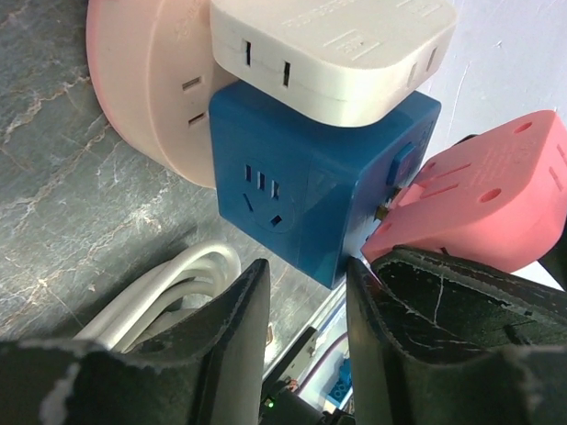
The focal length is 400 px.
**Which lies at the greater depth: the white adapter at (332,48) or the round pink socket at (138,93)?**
The round pink socket sits farther back.

